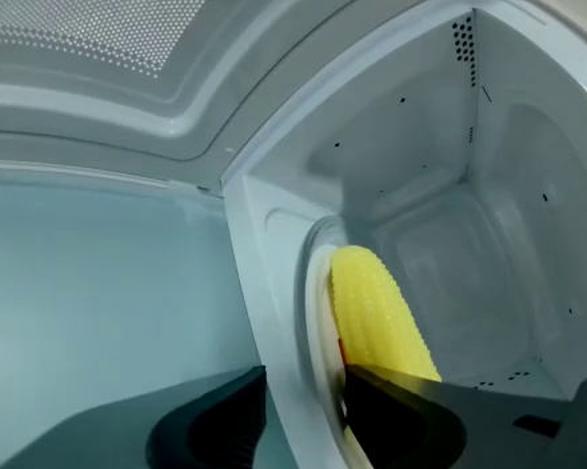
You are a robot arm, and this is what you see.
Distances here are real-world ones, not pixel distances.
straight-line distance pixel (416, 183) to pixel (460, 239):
0.104 m
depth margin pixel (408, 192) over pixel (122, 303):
0.164 m
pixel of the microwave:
(306, 401)
